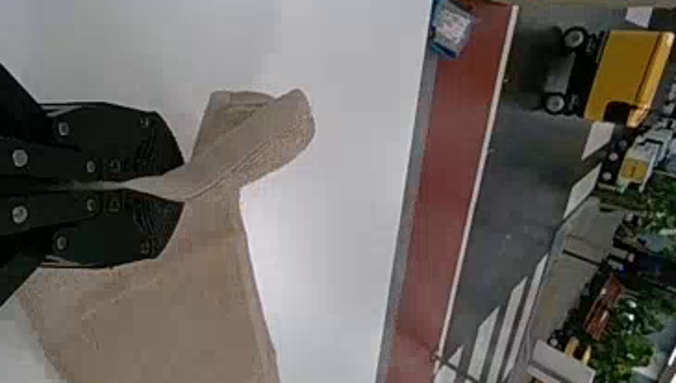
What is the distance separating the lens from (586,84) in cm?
354.7

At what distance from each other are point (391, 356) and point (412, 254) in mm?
819

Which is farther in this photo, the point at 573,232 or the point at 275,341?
the point at 573,232

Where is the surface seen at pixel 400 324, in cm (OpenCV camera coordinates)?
(43.7, 93.5, 285.1)

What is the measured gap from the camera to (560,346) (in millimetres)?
7997

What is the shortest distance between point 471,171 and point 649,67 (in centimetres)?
167.3

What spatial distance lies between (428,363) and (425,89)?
8.255 ft

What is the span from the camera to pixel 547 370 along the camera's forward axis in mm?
6606

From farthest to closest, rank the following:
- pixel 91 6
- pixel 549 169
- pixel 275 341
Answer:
pixel 549 169, pixel 275 341, pixel 91 6

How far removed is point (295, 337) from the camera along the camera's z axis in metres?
0.485

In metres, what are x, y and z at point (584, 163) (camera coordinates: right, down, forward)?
(3.627, -0.414, 6.058)

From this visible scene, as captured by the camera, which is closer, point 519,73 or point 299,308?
point 299,308

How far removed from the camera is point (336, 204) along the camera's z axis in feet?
1.523

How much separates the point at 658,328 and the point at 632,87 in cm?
833.5

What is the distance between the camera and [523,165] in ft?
12.611

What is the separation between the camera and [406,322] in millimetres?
2909

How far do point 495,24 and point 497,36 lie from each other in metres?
0.099

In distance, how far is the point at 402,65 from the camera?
1.568 feet

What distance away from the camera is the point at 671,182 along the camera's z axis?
311.56 inches

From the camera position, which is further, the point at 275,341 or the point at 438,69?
the point at 438,69

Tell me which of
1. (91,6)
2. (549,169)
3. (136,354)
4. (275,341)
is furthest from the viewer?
(549,169)

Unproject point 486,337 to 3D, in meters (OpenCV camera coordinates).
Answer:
(1.716, 1.702, 4.761)

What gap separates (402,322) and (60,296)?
2812 mm
